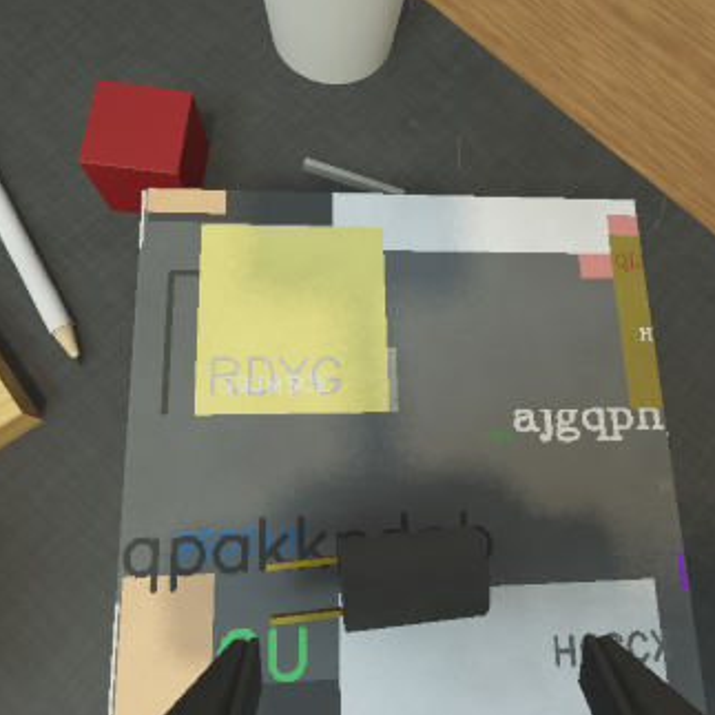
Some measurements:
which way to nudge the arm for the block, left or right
left
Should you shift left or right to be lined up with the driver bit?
left
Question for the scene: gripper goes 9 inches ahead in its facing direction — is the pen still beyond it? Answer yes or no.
no
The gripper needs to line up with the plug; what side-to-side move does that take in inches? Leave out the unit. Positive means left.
+0.1
